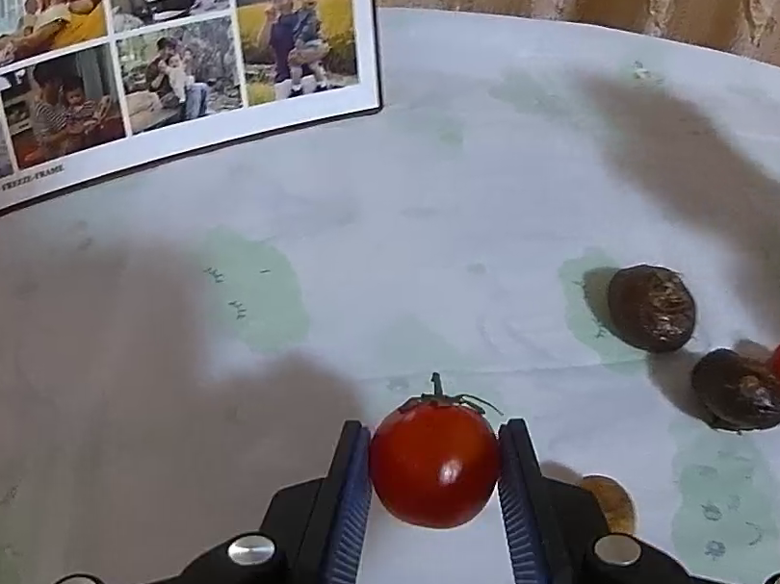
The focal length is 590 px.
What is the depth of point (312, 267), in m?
0.246
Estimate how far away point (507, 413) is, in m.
0.208
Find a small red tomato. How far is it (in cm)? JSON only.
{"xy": [437, 448], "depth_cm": 11.4}
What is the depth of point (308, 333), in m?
0.222
